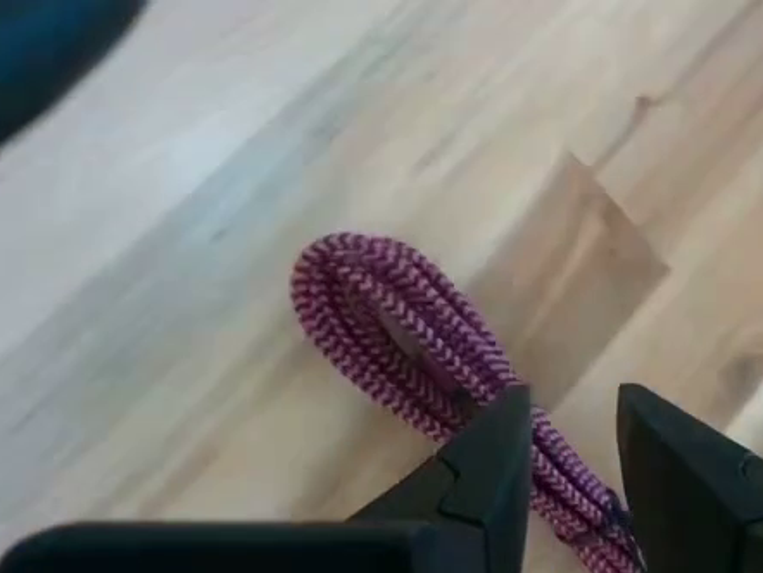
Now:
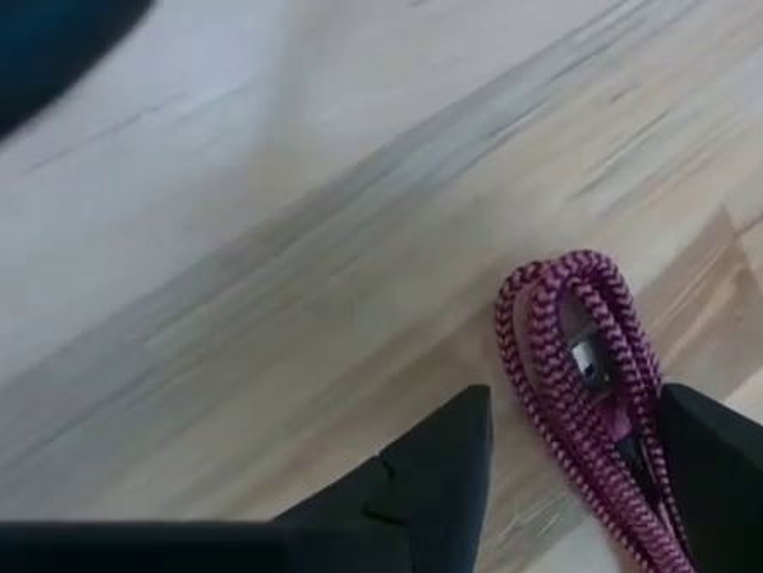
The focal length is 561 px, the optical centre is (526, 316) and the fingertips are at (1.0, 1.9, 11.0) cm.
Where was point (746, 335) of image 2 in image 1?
[626, 265]
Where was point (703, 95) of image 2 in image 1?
[519, 59]
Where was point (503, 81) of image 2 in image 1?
[316, 88]
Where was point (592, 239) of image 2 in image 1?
[444, 202]
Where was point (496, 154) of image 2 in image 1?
[332, 146]
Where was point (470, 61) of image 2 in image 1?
[286, 78]
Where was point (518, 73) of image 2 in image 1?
[331, 76]
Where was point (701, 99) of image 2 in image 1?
[519, 62]
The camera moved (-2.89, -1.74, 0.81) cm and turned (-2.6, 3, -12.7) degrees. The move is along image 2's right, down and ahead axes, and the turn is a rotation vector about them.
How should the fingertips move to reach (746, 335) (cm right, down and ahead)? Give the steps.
In image 1: (626, 265)
Lens distortion: small
With the camera's turn undone = (626, 265) rotated by (2.6, -3, 12.7) degrees = (608, 260)
Parallax in x = 608 - 746 = -138 px
Pixels from centre = 608 - 526 = 82 px
Depth = (focal length × move right - pixels from centre × move ahead) / parallax = (561 × (-2.89) - 82 × 0.81) / (-138) = (-1621.29 - 66.42) / (-138) = -1687.71 / (-138) = 12.2 cm
Right of the camera = (x - centre x) × depth / focal length = (746 - 526) × 12.2 / 561 = 4.8 cm
Down from the camera = (y - centre y) × depth / focal length = (335 - 316) × 12.2 / 561 = 0.4 cm
Offset = (right, down, depth) - fingertips = (4.8, 0.4, 12.2) - (1.0, 1.9, 11.0) = (3.8, -1.5, 1.2) cm
Between the fingers? no
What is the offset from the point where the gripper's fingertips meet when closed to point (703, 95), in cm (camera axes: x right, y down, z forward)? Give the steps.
In image 1: (519, 59)
Lens distortion: small
With the camera's turn undone = (519, 59) rotated by (2.6, -3, 12.7) degrees = (550, 30)
Parallax in x = 550 - 703 = -153 px
Pixels from centre = 550 - 526 = 24 px
Depth = (focal length × move right - pixels from centre × move ahead) / parallax = (561 × (-2.89) - 24 × 0.81) / (-153) = (-1621.29 - 19.44) / (-153) = -1640.73 / (-153) = 10.7 cm
Right of the camera = (x - centre x) × depth / focal length = (703 - 526) × 10.7 / 561 = 3.4 cm
Down from the camera = (y - centre y) × depth / focal length = (95 - 316) × 10.7 / 561 = -4.2 cm
Offset = (right, down, depth) - fingertips = (3.4, -4.2, 10.7) - (1.0, 1.9, 11.0) = (2.4, -6.1, -0.3) cm
Between the fingers? no
